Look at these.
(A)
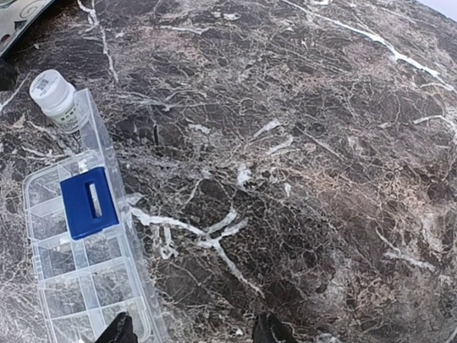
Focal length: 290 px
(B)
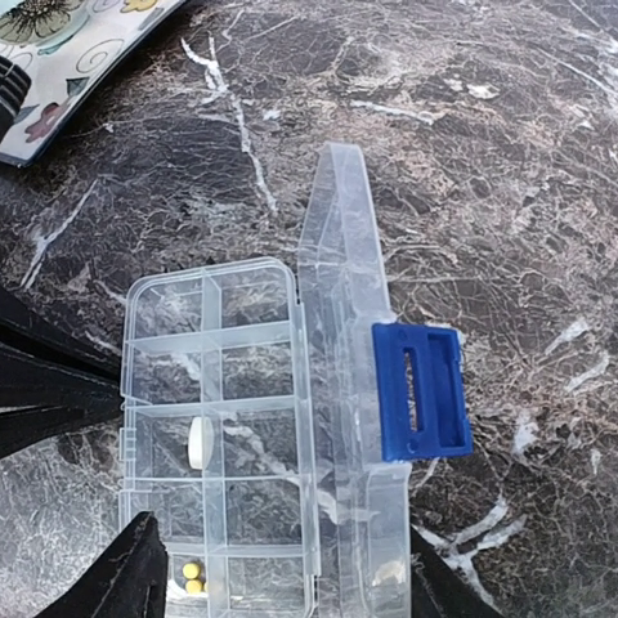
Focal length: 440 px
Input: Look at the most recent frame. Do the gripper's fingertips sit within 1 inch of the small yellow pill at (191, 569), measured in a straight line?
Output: no
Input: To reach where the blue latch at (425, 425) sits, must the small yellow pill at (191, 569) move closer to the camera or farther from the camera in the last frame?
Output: closer
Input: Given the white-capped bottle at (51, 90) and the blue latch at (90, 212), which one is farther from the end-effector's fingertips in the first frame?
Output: the white-capped bottle
